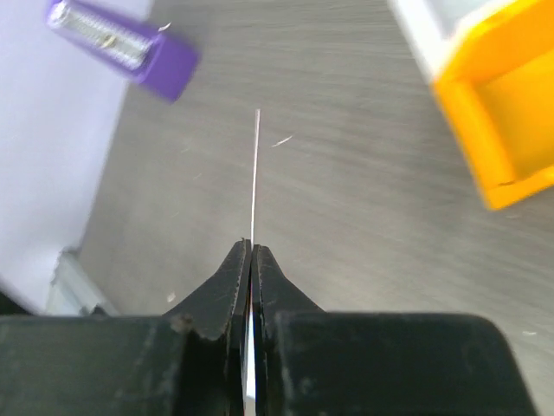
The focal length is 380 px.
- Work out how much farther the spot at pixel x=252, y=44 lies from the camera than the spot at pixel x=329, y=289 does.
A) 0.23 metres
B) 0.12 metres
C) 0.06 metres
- B) 0.12 metres
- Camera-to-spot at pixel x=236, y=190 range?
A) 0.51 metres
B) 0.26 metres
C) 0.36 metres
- A) 0.51 metres
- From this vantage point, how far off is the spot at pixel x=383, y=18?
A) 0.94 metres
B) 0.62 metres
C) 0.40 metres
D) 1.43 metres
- C) 0.40 metres
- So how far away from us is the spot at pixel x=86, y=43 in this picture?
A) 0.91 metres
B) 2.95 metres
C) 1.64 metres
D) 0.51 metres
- D) 0.51 metres
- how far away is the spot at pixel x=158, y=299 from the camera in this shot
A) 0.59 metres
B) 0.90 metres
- A) 0.59 metres
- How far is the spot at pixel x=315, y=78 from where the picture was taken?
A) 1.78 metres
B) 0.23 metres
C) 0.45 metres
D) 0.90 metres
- C) 0.45 metres
